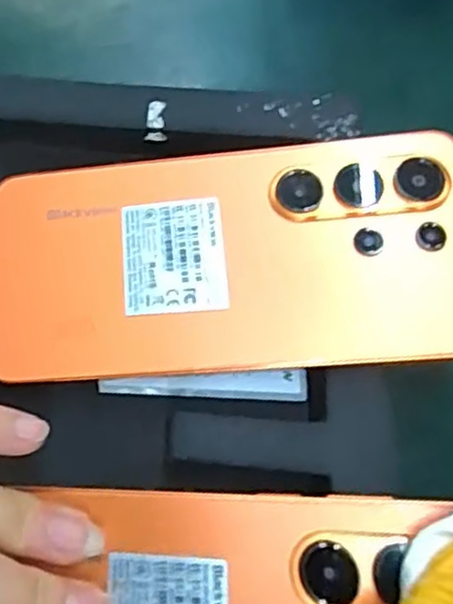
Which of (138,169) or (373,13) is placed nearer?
(138,169)

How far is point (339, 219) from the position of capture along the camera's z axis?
23.5cm

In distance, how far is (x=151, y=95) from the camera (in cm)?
24.5

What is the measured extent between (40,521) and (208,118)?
14.8 cm

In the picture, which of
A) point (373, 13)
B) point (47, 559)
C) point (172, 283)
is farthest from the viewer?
point (373, 13)

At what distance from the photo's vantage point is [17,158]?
0.794 ft

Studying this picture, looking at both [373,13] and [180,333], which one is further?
[373,13]

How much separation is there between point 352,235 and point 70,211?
3.93 inches

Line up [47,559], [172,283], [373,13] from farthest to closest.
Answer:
1. [373,13]
2. [172,283]
3. [47,559]

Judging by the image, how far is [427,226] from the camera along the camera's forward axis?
23.3 centimetres

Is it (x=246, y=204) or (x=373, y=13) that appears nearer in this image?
(x=246, y=204)

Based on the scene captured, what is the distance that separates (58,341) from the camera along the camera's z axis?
0.754ft

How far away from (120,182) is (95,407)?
8.0 centimetres

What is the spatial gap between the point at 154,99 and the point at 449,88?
0.140 meters

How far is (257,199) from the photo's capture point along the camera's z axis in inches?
9.34

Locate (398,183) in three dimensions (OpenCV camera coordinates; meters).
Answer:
(0.058, -0.042, 0.235)

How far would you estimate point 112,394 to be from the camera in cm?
24.2

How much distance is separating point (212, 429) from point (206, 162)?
92 millimetres

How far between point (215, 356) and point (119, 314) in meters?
0.035

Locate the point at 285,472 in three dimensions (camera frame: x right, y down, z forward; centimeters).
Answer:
(1.6, 5.0, 22.4)

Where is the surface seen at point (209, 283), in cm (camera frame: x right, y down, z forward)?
(-0.6, -0.7, 23.1)

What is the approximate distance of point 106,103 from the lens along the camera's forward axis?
9.53 inches

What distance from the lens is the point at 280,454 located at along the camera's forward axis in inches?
8.89
